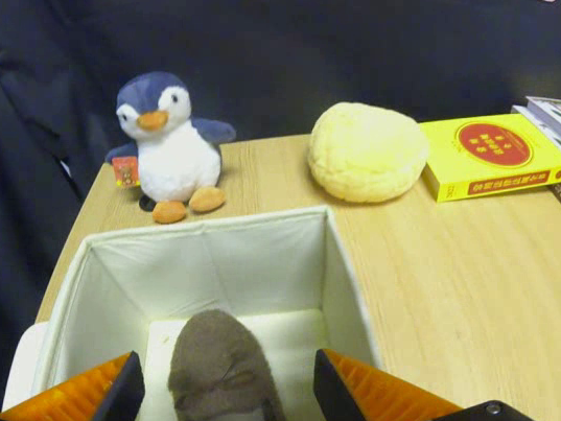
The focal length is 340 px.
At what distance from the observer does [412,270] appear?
38.5 cm

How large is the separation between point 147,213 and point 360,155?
0.325m

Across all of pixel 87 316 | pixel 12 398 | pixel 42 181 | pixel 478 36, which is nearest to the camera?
pixel 87 316

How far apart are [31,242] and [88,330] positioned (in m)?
0.698

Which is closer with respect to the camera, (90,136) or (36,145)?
(36,145)

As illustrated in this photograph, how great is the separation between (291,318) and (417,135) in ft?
1.035

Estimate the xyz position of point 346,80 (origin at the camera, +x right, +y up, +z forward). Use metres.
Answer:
(0.137, 0.292, 0.628)

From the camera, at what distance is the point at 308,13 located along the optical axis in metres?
0.524

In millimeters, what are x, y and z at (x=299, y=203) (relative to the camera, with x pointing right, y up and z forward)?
(27, 12, 481)

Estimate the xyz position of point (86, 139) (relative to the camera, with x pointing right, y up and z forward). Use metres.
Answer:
(-0.479, 0.211, 0.744)

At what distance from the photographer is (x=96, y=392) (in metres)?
0.098

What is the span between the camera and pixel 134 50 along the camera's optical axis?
57.4cm

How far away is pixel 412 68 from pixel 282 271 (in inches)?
22.38

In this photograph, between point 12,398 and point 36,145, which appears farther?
point 36,145

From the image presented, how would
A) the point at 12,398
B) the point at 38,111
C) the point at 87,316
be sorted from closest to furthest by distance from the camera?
the point at 87,316 → the point at 12,398 → the point at 38,111

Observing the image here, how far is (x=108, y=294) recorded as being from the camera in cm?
24.6

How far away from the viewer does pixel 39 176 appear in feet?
2.260

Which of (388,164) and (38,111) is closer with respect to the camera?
(388,164)

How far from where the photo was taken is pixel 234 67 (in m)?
0.606

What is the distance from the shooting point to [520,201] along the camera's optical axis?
0.461 meters

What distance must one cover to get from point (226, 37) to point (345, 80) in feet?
0.813

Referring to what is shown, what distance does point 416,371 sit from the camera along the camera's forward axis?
0.287 metres

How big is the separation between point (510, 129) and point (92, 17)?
834 mm
